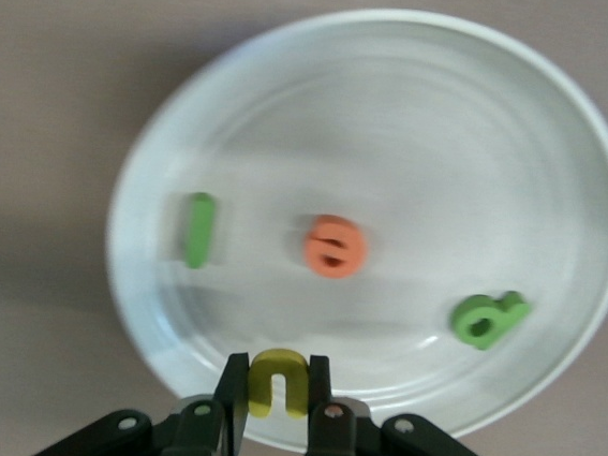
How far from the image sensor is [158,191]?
155mm

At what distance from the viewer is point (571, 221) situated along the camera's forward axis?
6.53 inches

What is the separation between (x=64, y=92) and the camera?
0.158 m

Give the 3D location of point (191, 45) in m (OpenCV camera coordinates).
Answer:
(-0.041, -0.067, 0.151)

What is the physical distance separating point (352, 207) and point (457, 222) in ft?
0.150

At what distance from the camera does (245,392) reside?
14.6cm

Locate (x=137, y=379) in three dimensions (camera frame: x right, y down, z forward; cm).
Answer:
(-8.8, 8.0, 22.0)

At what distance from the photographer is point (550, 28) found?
0.148m

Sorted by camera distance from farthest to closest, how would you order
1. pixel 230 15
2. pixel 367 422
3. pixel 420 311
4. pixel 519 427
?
pixel 519 427, pixel 420 311, pixel 230 15, pixel 367 422

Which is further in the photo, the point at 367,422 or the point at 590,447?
the point at 590,447

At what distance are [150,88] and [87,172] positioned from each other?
4.6 cm

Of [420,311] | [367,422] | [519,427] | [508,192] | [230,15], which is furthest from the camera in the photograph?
[519,427]

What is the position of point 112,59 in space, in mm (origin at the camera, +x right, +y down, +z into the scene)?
(-71, -62, 153)

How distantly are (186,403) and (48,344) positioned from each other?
117mm

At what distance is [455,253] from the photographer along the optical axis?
18.2cm

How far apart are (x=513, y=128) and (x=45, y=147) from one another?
0.602 ft

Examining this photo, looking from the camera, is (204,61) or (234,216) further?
(234,216)

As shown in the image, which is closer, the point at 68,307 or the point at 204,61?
the point at 204,61

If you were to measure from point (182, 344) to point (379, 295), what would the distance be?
0.093 meters

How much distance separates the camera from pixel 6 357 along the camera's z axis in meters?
0.214

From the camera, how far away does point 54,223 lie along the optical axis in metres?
0.182

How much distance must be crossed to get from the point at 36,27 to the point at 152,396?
18.1 cm

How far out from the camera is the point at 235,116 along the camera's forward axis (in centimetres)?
15.1
